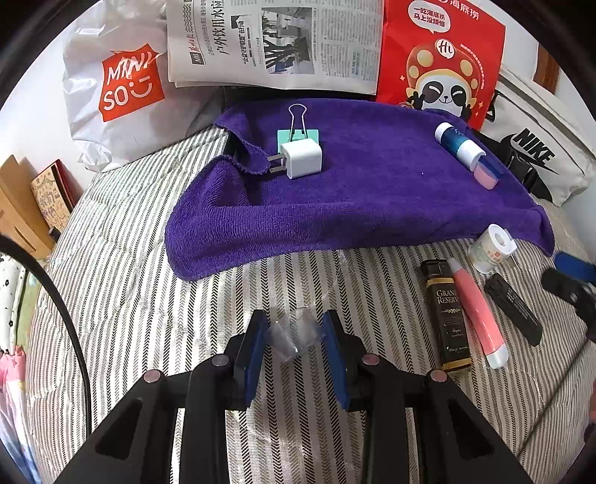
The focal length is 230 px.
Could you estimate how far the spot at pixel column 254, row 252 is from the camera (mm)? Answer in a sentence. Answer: The estimated depth of the spot at pixel column 254, row 252 from the camera is 140 millimeters.
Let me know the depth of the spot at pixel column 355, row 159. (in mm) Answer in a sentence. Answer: The spot at pixel column 355, row 159 sits 207 millimeters from the camera.
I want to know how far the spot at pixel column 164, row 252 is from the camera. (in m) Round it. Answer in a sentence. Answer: The range from the camera to the spot at pixel column 164, row 252 is 0.15 meters.
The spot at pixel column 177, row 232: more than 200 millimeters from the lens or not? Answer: no
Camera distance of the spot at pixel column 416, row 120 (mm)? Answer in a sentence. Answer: The spot at pixel column 416, row 120 lies at roughly 248 millimeters from the camera.
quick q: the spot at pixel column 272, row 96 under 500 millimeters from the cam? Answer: yes
